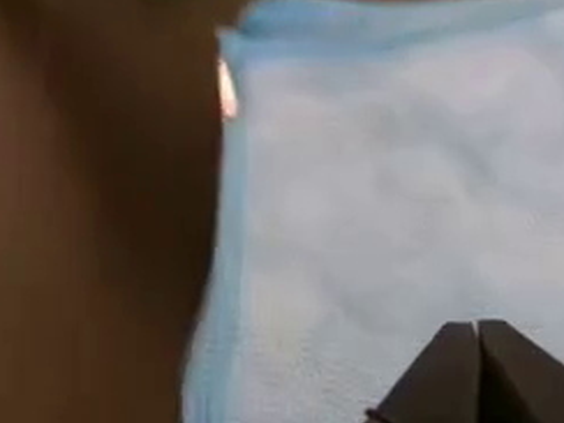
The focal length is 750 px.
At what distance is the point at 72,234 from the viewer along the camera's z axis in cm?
22.7

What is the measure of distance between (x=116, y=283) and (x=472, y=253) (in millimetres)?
97

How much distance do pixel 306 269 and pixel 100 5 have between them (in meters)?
0.15

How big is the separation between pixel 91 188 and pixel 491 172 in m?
0.12

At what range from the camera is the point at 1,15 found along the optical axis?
0.983 ft

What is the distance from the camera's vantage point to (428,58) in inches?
8.77

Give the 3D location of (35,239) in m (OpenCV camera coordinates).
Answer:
(-0.070, 0.008, 0.231)

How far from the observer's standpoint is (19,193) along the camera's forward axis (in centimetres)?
24.3

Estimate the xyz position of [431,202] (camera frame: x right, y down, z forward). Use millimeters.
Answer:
(40, -2, 195)

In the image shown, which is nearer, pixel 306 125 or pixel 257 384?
pixel 257 384

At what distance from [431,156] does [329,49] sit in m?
0.05

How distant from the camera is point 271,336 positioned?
0.610 feet

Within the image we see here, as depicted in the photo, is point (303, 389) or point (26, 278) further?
point (26, 278)

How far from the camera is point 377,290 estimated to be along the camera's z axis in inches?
7.29

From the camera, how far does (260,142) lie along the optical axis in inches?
8.79

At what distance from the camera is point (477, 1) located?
0.23 metres

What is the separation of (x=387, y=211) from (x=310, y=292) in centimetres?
3.0

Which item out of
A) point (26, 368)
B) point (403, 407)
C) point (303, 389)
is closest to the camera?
point (403, 407)

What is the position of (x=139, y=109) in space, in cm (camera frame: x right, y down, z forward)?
(-4.4, -3.2, 24.8)

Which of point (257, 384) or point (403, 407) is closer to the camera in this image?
point (403, 407)

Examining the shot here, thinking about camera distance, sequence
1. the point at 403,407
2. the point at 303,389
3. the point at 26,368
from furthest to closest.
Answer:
the point at 26,368
the point at 303,389
the point at 403,407

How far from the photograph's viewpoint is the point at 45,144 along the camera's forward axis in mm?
253

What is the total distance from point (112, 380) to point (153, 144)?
0.248 feet
